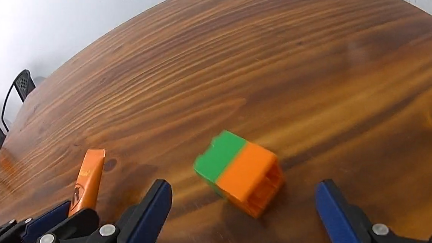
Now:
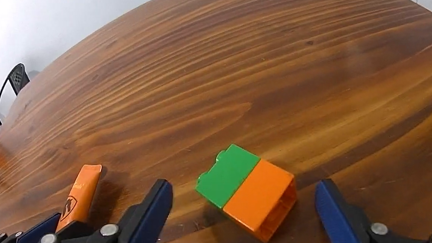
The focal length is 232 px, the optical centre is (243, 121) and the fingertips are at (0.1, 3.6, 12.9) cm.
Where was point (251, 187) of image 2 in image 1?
[240, 165]
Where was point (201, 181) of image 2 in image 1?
[198, 162]
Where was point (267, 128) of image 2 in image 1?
[260, 119]
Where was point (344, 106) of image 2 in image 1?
[329, 97]
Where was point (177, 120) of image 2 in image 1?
[179, 116]
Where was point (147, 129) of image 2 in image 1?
[152, 124]
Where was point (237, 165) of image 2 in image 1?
[228, 147]
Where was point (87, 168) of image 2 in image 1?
[91, 154]
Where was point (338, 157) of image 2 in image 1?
[322, 143]
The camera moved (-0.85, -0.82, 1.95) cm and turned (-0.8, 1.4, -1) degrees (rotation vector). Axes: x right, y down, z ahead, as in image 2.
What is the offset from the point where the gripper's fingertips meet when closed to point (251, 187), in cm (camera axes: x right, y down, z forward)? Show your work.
Match in image 1: (240, 165)
Lens distortion: small
Corrected for the turn = (240, 165) rotated by (0.8, -1.4, 1) degrees = (234, 162)
Disparity in y = 162 - 187 = -25 px
Pixels from centre = 162 - 121 = 41 px
Depth = (focal length × move down - pixels from centre × move ahead) / disparity = (232 × (-0.82) - 41 × 1.95) / (-25) = (-190.24 - 79.95) / (-25) = -270.19 / (-25) = 10.8 cm
Right of the camera = (x - centre x) × depth / focal length = (251 - 243) × 10.8 / 232 = 0.4 cm
Down from the camera = (y - centre y) × depth / focal length = (187 - 121) × 10.8 / 232 = 3.1 cm
From the fingertips = (right, down, depth) - fingertips = (0.4, 3.1, 10.8) - (0.1, 3.6, 12.9) = (0.3, -0.5, -2.1) cm
If I closed now, would that point be between the fingertips? maybe
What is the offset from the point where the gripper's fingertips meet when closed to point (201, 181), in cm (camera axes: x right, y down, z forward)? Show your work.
Match in image 1: (198, 162)
Lens distortion: small
Corrected for the turn = (198, 162) rotated by (0.8, -1.4, 1) degrees = (192, 158)
Disparity in y = 158 - 181 = -23 px
Pixels from centre = 158 - 121 = 37 px
Depth = (focal length × move down - pixels from centre × move ahead) / disparity = (232 × (-0.82) - 37 × 1.95) / (-23) = (-190.24 - 72.15) / (-23) = -262.39 / (-23) = 11.4 cm
Right of the camera = (x - centre x) × depth / focal length = (201 - 243) × 11.4 / 232 = -2.1 cm
Down from the camera = (y - centre y) × depth / focal length = (181 - 121) × 11.4 / 232 = 2.9 cm
From the fingertips = (right, down, depth) - fingertips = (-2.1, 2.9, 11.4) - (0.1, 3.6, 12.9) = (-2.2, -0.7, -1.5) cm
If I closed now, would that point be between the fingertips? maybe
